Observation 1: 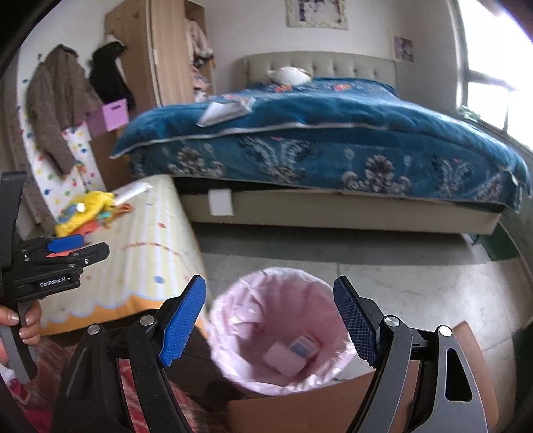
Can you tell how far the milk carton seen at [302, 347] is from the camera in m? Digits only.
0.455

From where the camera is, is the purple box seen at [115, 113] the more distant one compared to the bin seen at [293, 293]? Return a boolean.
true

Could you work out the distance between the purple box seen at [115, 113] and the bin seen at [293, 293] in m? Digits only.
1.759

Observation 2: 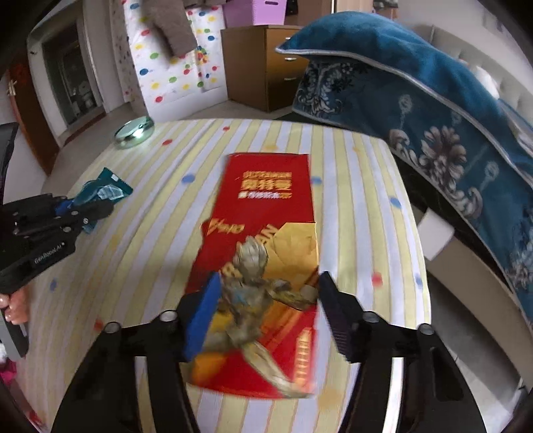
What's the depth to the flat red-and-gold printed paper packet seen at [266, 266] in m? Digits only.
0.122

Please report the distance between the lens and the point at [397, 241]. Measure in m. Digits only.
0.143

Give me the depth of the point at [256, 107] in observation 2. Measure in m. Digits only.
1.186

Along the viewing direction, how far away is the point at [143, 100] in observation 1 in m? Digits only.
1.244

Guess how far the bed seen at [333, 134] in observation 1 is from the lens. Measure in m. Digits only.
0.488

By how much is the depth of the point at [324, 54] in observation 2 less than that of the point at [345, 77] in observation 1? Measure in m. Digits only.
1.479

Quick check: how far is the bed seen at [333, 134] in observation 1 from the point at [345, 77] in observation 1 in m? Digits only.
2.005

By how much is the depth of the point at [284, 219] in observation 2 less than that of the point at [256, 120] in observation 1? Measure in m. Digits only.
0.360

